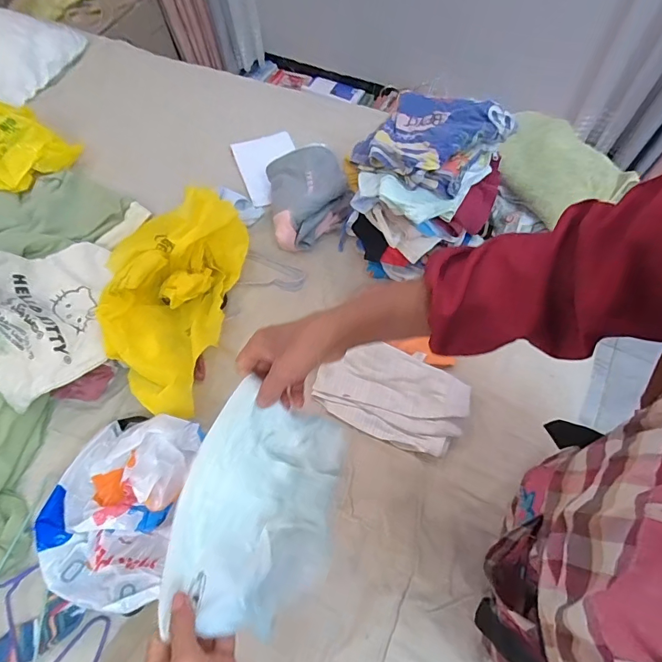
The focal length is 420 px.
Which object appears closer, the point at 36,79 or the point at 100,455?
the point at 100,455

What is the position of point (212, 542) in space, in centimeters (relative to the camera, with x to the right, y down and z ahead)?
(-12.1, 21.6, 42.8)

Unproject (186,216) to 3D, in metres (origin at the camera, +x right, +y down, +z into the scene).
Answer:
(-0.268, -0.213, 0.772)

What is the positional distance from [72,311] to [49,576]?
1.484 ft

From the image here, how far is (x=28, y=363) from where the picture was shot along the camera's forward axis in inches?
28.22

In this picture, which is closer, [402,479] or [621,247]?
[621,247]

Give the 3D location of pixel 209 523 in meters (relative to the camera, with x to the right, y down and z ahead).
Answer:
(-0.127, 0.200, 0.437)

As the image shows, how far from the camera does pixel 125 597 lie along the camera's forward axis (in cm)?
56.9

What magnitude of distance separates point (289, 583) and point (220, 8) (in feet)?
6.918

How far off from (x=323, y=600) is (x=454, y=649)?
0.630 feet

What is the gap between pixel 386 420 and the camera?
712 millimetres

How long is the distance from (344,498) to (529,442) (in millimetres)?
318

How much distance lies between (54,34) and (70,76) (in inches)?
4.39

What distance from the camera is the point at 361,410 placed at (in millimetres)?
720

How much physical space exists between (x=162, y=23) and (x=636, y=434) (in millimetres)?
2267

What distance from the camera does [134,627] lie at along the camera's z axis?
60.4cm

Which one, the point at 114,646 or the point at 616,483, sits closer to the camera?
the point at 616,483

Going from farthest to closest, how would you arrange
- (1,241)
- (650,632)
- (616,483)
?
(1,241)
(616,483)
(650,632)

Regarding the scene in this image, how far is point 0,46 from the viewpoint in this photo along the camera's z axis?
112.1 centimetres

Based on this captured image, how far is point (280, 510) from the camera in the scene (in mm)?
498

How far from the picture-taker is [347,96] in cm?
203.7

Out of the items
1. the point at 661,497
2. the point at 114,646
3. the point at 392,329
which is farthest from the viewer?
the point at 114,646

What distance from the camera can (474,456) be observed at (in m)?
0.692
